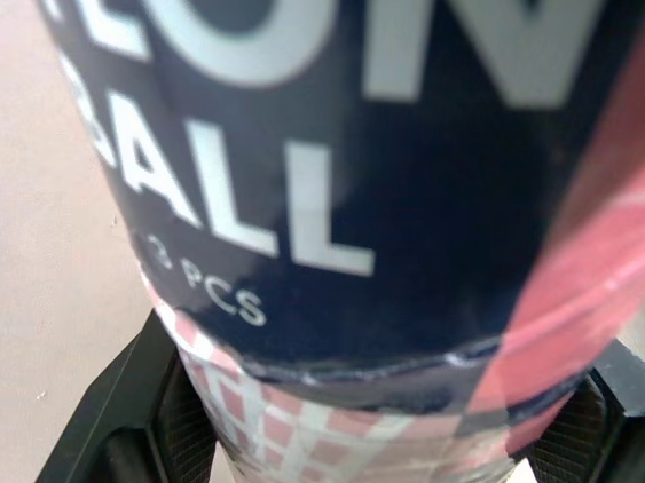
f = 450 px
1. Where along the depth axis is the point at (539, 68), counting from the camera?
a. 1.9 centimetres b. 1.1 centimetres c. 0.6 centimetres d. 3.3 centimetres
d
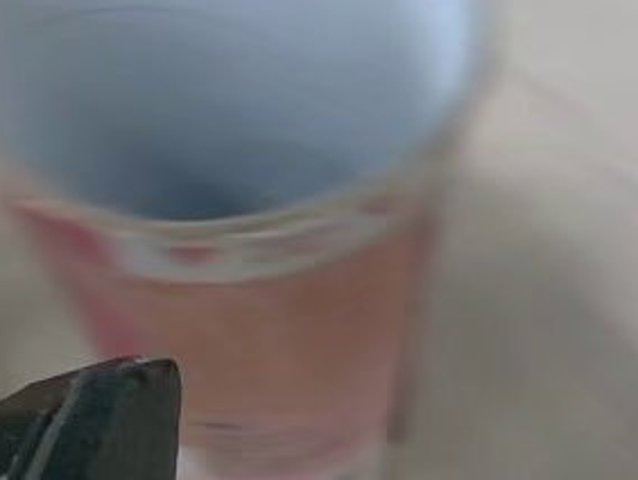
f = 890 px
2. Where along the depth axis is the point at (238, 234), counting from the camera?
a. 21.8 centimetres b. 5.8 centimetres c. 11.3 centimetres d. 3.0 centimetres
c
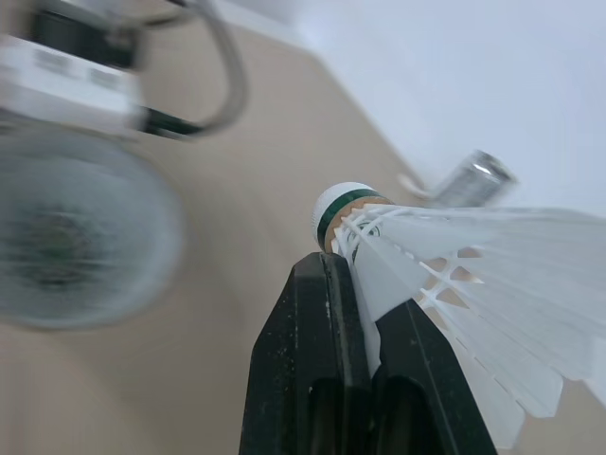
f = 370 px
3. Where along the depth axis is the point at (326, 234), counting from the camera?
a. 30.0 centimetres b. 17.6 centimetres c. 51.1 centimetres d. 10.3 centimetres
d
